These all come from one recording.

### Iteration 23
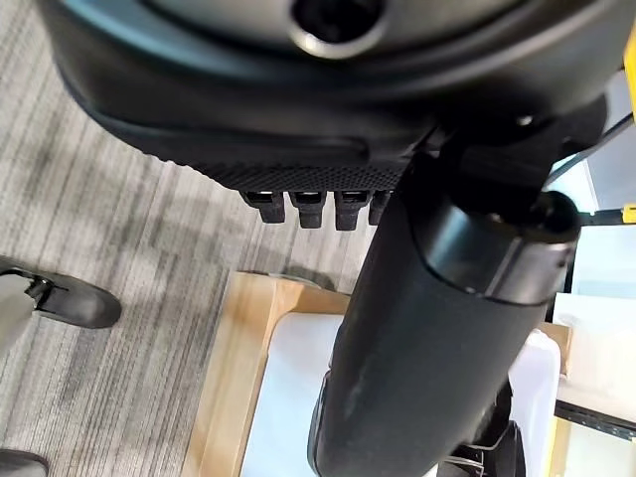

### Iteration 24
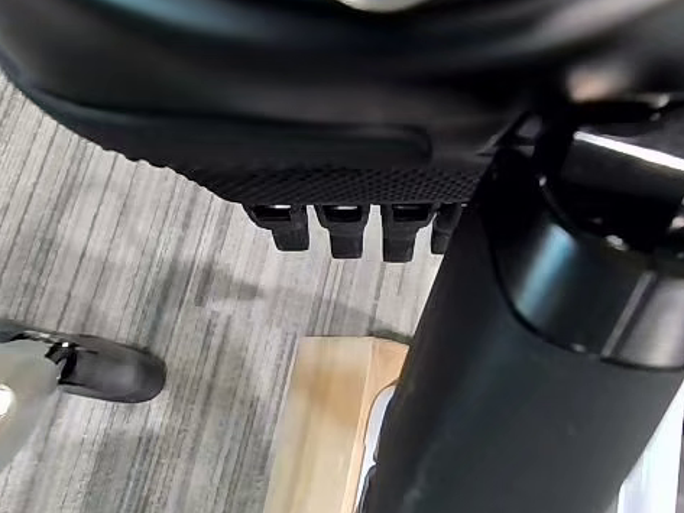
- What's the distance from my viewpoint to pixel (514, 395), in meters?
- 0.058 m
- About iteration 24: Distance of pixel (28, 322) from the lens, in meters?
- 0.492 m
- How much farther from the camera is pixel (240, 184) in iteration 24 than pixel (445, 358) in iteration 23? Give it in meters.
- 0.034 m
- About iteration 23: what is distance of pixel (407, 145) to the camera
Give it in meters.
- 0.057 m
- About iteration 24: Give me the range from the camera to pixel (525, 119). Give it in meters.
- 0.053 m
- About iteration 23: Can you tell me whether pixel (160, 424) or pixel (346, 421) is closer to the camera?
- pixel (346, 421)
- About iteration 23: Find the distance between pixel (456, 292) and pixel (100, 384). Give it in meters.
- 0.623 m
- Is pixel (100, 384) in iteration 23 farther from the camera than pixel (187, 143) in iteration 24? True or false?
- true
